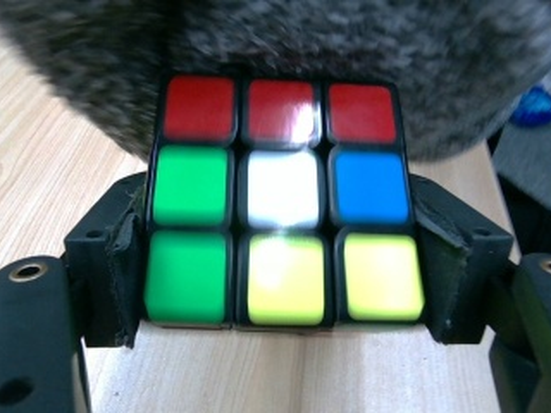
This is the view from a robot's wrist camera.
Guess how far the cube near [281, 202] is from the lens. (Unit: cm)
8.0 cm.

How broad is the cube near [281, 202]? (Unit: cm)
1.5 cm.

